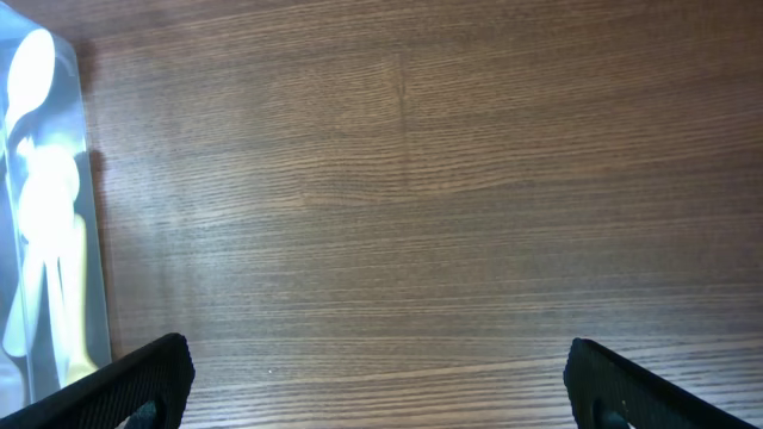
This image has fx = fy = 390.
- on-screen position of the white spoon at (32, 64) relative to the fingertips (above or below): Above
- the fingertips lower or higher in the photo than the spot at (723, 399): Higher
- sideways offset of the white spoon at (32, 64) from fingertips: Left by 24.7 centimetres
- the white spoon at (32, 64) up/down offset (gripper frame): Up by 5.4 centimetres
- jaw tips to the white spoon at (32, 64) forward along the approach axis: 21.9 centimetres
